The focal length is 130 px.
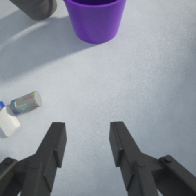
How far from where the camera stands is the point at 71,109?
20.3 centimetres

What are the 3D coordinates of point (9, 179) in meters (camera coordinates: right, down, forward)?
(-0.041, 0.038, 0.042)

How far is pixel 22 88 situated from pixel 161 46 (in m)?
0.264

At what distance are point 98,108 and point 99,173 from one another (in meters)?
0.115

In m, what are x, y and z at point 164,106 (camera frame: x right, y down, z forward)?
(0.114, 0.014, 0.204)

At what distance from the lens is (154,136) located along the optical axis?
0.664ft

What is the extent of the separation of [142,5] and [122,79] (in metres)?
0.170

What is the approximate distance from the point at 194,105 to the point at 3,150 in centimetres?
39.1

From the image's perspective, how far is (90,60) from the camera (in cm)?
20.6

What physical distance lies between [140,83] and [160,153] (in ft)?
0.428

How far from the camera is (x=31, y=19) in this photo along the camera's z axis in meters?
0.209

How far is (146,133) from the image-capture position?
203 mm

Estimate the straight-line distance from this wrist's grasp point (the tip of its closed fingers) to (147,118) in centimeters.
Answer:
14.0

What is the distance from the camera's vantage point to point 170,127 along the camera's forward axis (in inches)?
7.99

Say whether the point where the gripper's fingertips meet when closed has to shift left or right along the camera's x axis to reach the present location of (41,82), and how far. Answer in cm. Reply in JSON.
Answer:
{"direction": "left", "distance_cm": 8.7}

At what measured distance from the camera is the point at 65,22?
0.683ft

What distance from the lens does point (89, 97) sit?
204 millimetres

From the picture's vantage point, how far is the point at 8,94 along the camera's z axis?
0.204m

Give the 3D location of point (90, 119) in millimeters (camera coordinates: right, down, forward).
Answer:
(-12, 34, 203)

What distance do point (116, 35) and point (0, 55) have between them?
0.237 metres
